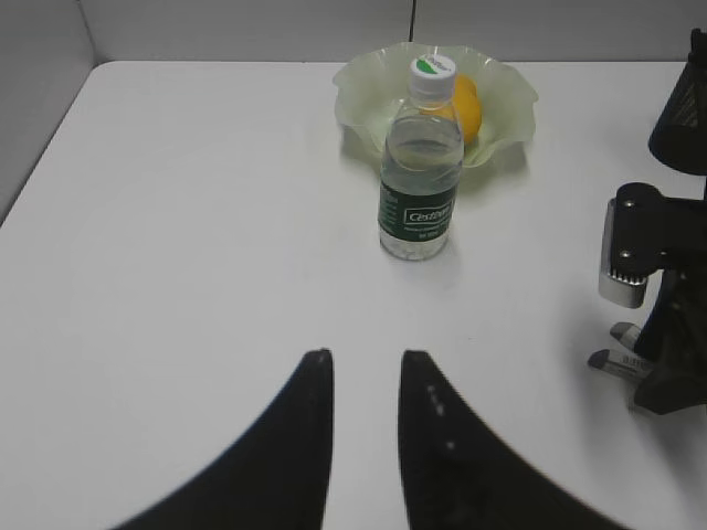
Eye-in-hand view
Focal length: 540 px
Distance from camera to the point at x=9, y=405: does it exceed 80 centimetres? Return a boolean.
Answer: False
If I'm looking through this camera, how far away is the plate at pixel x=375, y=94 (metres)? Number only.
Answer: 0.607
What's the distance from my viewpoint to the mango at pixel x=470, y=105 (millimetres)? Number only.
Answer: 543
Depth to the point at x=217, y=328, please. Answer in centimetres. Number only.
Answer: 41.9
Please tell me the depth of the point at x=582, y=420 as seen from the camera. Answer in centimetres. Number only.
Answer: 37.4
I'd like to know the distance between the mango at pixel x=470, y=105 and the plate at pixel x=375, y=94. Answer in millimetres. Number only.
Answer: 116
